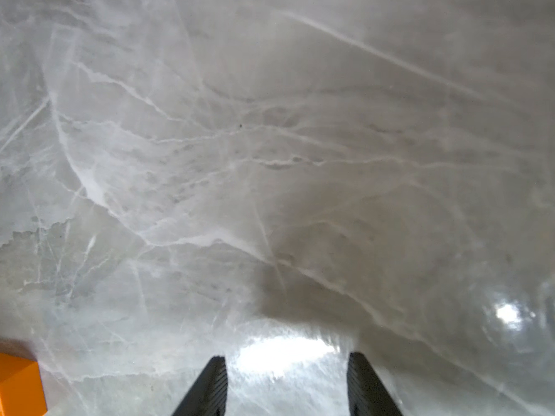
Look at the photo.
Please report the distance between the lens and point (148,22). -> 10.8 cm.
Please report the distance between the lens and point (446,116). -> 8.3 cm.
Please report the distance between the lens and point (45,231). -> 14.3 cm.
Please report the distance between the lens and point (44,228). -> 14.3 cm.
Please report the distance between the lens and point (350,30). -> 8.7 cm.
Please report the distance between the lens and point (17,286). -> 15.7 cm.
